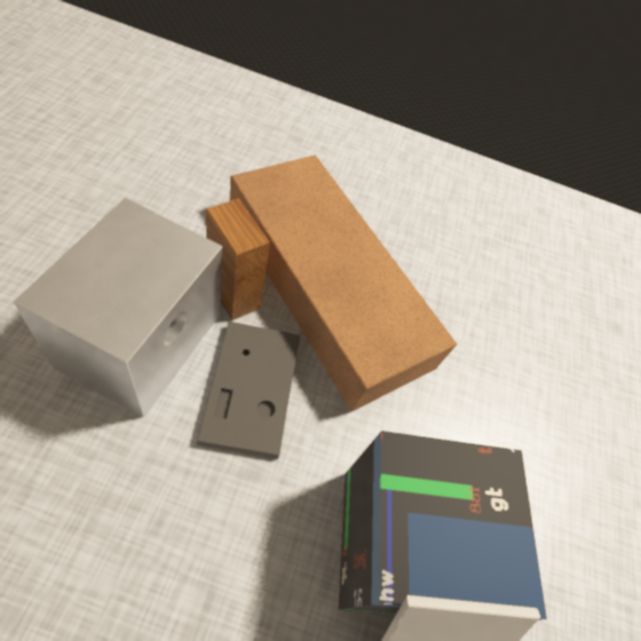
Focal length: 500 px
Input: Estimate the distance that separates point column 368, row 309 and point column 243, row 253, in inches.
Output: 3.6
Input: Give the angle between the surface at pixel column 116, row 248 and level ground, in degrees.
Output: 0
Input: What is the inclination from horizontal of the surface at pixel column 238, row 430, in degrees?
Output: 0
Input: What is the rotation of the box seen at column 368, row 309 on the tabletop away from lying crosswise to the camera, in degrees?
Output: 60
